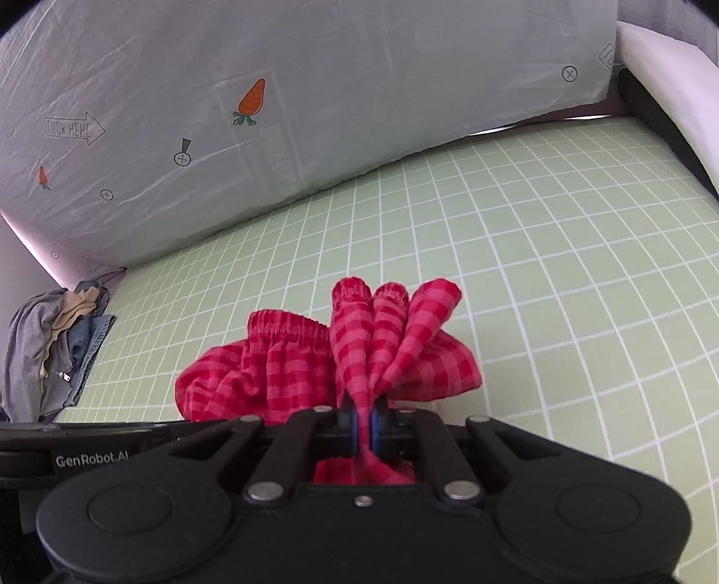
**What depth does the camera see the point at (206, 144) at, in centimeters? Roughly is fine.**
The camera is 39 centimeters from the point at (206, 144).

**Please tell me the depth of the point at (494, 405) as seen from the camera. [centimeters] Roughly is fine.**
Somewhere near 21 centimeters.

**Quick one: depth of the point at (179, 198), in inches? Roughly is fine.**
18 inches or so.

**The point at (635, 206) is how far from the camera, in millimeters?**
It's about 274 millimeters away.

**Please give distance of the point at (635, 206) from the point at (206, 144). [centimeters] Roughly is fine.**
Roughly 56 centimeters.

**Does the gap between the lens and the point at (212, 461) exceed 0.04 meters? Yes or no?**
Yes.

